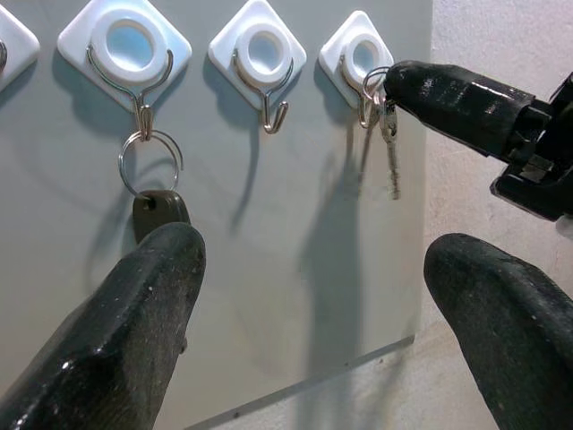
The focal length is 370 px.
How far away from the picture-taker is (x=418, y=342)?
0.958ft

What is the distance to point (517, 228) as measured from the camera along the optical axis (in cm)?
33.4

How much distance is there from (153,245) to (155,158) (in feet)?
0.319

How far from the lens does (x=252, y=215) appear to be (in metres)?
0.197

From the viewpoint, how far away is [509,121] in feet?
0.501

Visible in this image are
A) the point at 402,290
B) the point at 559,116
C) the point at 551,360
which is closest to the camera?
the point at 551,360

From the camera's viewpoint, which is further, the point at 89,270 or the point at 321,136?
the point at 321,136

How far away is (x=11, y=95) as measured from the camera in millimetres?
139

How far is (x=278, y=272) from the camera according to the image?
213mm

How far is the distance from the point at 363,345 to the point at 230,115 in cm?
18.3

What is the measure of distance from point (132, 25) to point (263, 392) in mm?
210

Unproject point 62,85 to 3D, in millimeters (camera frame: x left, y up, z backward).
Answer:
(93, 51, -146)

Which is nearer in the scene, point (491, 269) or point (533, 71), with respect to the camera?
point (491, 269)

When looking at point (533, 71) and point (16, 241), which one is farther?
point (533, 71)

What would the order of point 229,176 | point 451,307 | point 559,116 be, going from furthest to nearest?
point 229,176
point 559,116
point 451,307

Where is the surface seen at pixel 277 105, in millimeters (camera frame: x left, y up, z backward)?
(8, 57, -193)

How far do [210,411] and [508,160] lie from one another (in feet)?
0.673

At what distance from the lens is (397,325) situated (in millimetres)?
274

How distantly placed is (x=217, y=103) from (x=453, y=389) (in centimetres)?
31.9

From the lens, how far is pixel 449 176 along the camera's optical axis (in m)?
0.274

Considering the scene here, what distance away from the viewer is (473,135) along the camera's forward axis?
0.165 m

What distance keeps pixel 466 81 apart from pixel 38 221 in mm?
194

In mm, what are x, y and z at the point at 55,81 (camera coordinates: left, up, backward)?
(95, 53, -144)
